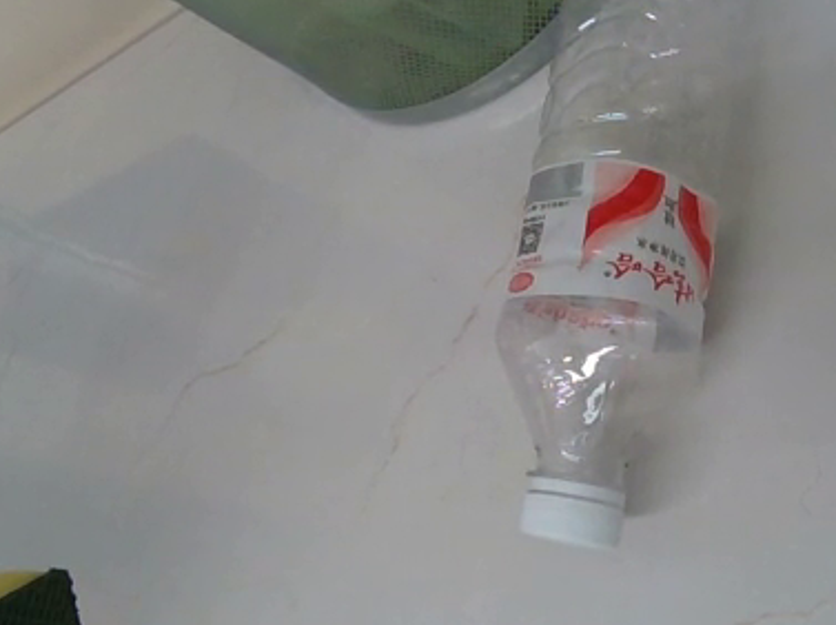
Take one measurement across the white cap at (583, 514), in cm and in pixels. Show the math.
True span ≈ 3.1 cm
Edge pixels: (525, 501), (622, 524)
Span in the image = sqrt((622 - 525)^2 + (524 - 501)^2) = 100 px
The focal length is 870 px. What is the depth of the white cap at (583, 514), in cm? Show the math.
Distance = focal length * true span / span in the image = 870 * 3.1 / 100 = 27.0 cm
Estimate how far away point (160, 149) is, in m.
0.571
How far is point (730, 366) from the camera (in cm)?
29.9
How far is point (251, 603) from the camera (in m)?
0.390
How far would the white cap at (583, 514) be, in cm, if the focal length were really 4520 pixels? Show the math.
Distance = focal length * true span / span in the image = 4520 * 3.1 / 100 = 140.1 cm
